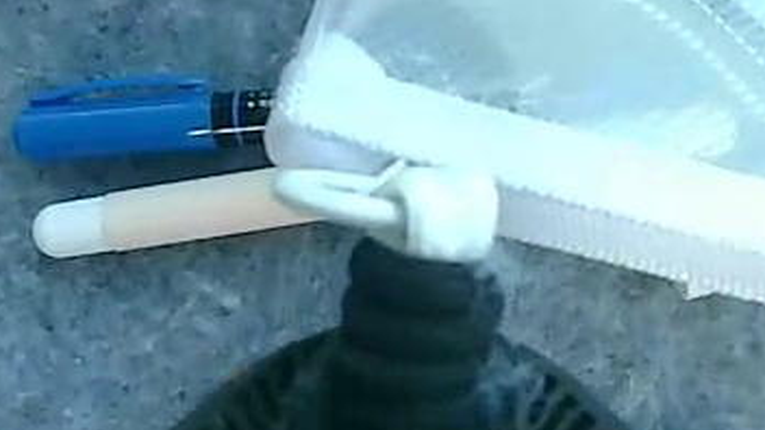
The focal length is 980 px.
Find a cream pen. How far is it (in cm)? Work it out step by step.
Location: (170, 222)
Edges: (168, 183), (177, 241)
Span in the image = sqrt((177 - 168)^2 + (241 - 183)^2) = 59 px
Physical span: about 1.2 cm
Depth = focal length * physical span / span in the image = 980 * 1.2 / 59 = 19.9 cm
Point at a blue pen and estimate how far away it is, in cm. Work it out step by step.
Location: (135, 116)
Edges: (140, 76), (145, 154)
Span in the image = sqrt((145 - 140)^2 + (154 - 76)^2) = 78 px
Physical span: about 1.6 cm
Depth = focal length * physical span / span in the image = 980 * 1.6 / 78 = 20.1 cm
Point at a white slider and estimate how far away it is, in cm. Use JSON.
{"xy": [446, 213], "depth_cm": 11.5}
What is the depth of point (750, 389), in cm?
20.0
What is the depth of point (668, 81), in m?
0.187
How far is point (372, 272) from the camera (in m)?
0.115
